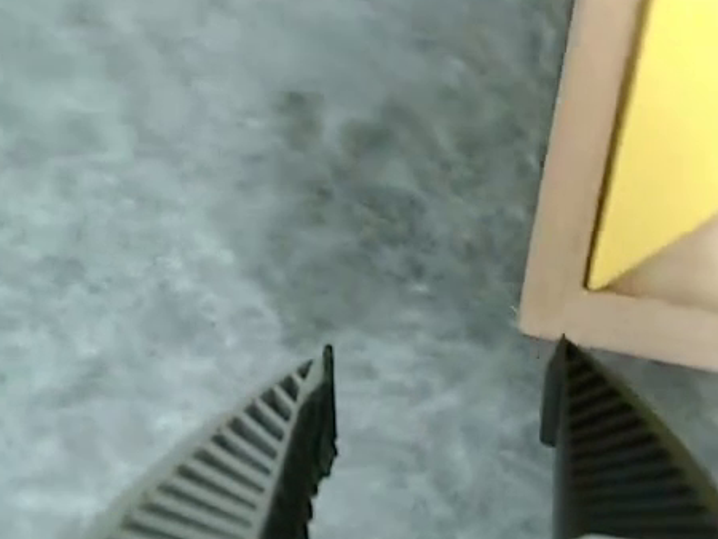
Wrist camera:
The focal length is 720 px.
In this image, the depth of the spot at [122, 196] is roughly 5.7 inches.
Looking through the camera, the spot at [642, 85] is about 4.7 inches away.
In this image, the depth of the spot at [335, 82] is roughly 5.3 inches.
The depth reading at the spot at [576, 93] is 4.9 inches.
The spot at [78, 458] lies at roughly 6.1 inches from the camera.
